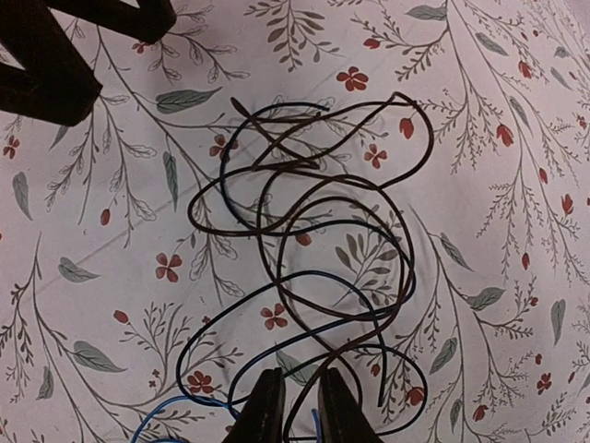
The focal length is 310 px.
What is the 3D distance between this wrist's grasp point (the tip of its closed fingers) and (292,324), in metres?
0.047

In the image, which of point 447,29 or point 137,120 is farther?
point 447,29

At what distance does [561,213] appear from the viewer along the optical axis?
165 millimetres

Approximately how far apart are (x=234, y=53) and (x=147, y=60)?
50 millimetres

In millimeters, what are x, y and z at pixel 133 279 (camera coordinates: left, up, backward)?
(78, -29, -134)

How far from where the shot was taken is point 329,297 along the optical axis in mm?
143

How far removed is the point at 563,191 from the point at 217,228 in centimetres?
23.0

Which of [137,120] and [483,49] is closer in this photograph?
[137,120]

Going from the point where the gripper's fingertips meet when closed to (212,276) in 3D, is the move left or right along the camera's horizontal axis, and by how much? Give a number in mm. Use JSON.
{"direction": "left", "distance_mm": 40}

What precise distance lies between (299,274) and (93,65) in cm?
16.9

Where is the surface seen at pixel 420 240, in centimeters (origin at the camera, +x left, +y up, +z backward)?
(-6.3, -1.1, -15.1)

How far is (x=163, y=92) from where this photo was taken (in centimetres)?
14.7

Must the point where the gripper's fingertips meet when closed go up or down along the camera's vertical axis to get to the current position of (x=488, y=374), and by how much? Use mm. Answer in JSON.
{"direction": "down", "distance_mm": 39}

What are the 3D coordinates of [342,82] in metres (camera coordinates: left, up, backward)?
(-0.025, 0.073, -0.158)

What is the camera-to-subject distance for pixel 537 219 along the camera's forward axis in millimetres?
161

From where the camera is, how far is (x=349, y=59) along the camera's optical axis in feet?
0.525

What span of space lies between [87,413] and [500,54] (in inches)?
13.83

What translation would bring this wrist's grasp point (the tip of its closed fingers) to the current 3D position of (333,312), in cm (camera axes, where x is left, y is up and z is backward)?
(-1.6, 0.9, -4.9)

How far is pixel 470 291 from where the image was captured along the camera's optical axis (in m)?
0.150

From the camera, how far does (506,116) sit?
16.8cm

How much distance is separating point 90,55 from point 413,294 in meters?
0.230

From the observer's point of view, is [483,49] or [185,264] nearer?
[185,264]

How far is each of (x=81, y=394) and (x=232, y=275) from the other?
0.111 m

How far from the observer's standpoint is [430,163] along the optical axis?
15.7cm

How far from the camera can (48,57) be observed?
4.8 cm
